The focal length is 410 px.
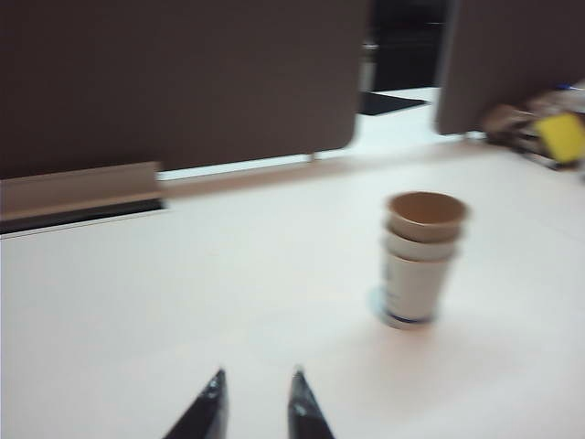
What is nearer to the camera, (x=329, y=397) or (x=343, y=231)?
(x=329, y=397)

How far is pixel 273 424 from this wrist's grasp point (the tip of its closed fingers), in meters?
0.253

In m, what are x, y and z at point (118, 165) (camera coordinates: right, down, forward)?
(-0.328, -0.099, 0.751)

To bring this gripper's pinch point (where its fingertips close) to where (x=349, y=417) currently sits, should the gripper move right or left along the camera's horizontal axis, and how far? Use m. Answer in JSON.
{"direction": "right", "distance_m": 0.047}

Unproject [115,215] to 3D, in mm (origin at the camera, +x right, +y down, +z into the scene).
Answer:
(-297, -8, 670)

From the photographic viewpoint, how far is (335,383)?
1.158 feet

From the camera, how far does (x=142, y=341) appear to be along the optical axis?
405mm

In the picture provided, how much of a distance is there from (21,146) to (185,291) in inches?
17.04

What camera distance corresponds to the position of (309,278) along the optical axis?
0.497 m

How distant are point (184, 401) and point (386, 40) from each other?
2413 mm

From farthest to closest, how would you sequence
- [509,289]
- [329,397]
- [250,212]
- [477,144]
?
[477,144]
[250,212]
[509,289]
[329,397]

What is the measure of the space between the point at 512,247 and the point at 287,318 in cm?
32.8

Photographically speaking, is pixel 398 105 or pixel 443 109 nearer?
pixel 443 109

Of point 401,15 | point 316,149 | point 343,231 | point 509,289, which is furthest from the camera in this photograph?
point 401,15

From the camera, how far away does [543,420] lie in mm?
317

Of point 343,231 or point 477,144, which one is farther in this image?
point 477,144

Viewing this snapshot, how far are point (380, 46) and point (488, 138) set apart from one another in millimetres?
1580

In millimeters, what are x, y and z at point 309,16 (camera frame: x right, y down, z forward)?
(16, -372, 759)

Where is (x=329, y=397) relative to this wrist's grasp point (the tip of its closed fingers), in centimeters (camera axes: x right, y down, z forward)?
(3.3, 10.7, 24.6)

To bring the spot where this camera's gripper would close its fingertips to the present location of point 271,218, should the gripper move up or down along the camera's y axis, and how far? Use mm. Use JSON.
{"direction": "up", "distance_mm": 42}

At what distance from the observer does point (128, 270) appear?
522mm

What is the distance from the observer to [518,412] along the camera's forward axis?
0.324 metres

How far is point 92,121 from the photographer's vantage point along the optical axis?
705 millimetres

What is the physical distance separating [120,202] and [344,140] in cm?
46.8

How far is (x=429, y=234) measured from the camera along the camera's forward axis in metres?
0.350

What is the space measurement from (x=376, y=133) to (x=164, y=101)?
0.588 meters

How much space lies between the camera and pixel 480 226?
0.612 m
